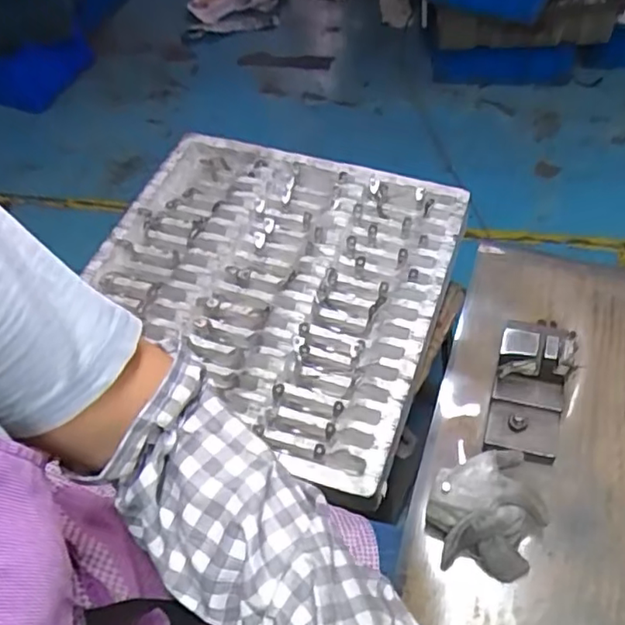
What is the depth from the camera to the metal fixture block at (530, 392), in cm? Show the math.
Edges: (552, 325), (525, 458)
Physical size parallel to the image plane ≈ 11.7 cm
Size in pixels = √((552 − 525)² + (458 − 325)²) = 136 px
Focal length ≈ 590 px
Depth = focal length × physical size / size in pixels = 590 × 11.7 / 136 = 50.8 cm
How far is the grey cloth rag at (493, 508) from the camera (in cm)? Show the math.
Edges: (499, 449), (500, 582)
Physical size parallel to the image plane ≈ 10.5 cm
Size in pixels = √((500 − 499)² + (582 − 449)²) = 133 px
Depth = focal length × physical size / size in pixels = 590 × 10.5 / 133 = 46.6 cm
